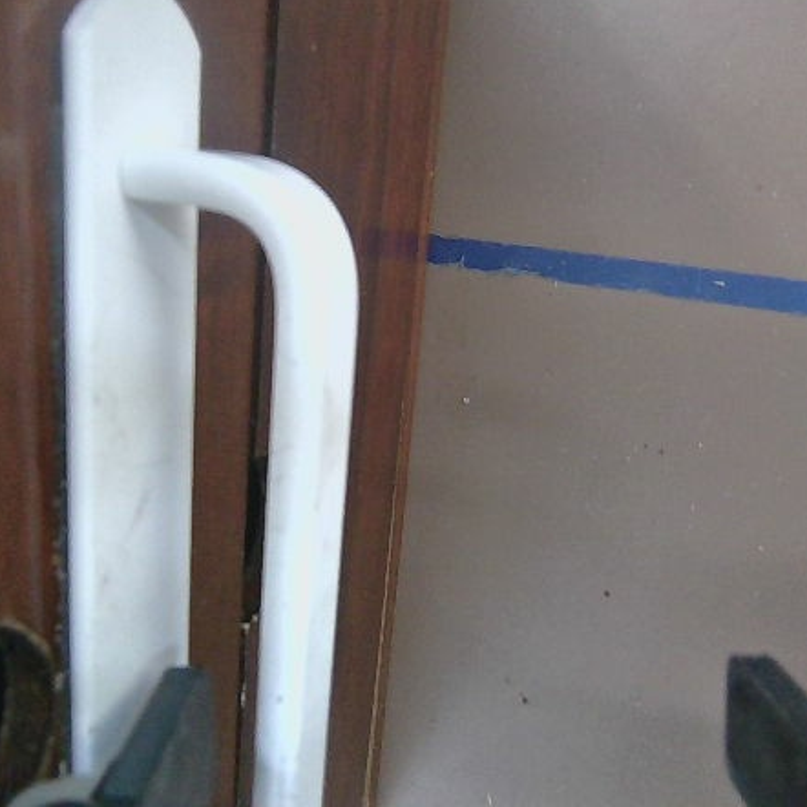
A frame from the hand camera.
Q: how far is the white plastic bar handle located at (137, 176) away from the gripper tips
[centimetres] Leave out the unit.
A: 10.7
